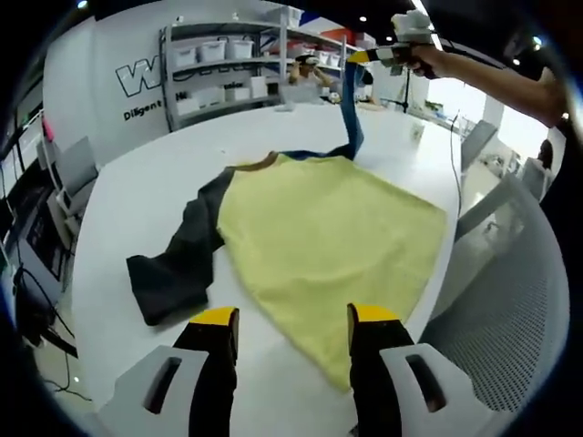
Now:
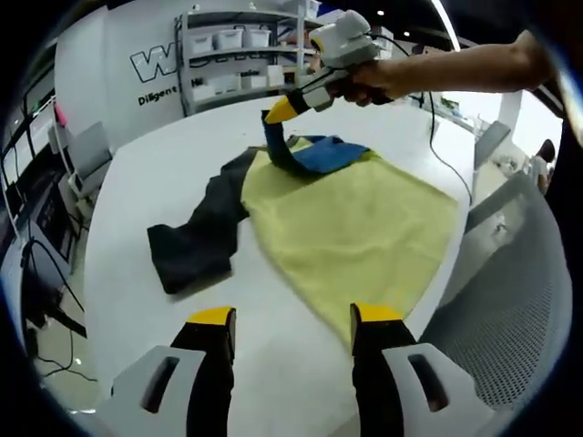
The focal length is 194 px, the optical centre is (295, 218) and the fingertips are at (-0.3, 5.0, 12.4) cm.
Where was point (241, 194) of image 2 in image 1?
[217, 220]
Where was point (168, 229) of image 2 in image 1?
[145, 260]
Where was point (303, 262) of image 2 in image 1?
[281, 293]
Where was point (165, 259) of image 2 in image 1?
[144, 289]
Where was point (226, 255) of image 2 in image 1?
[202, 287]
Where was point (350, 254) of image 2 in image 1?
[330, 280]
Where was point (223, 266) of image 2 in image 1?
[200, 298]
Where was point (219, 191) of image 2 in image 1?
[195, 217]
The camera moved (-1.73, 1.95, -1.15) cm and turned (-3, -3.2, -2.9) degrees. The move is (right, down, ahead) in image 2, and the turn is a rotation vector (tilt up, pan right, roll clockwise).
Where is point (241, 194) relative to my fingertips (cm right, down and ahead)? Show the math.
Match in image 1: (217, 220)
Lens distortion: too large to triangulate
Depth by eye ≈ 30.2 cm
Right of the camera ≈ -8.6 cm
Down from the camera ≈ -3.8 cm
From the fingertips = (right, down, depth) − fingertips = (-8.6, -3.8, 30.2) − (-0.3, 5.0, 12.4) = (-8.3, -8.8, 17.8) cm
Is that point where the fingertips would close? no
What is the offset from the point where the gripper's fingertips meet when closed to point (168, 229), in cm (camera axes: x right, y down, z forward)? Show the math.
Match in image 1: (145, 260)
Lens distortion: too large to triangulate
Depth by eye ≈ 21.8 cm
Right of the camera ≈ -16.9 cm
Down from the camera ≈ 1.6 cm
From the fingertips = (right, down, depth) − fingertips = (-16.9, 1.6, 21.8) − (-0.3, 5.0, 12.4) = (-16.6, -3.4, 9.4) cm
Is that point where the fingertips would close? no
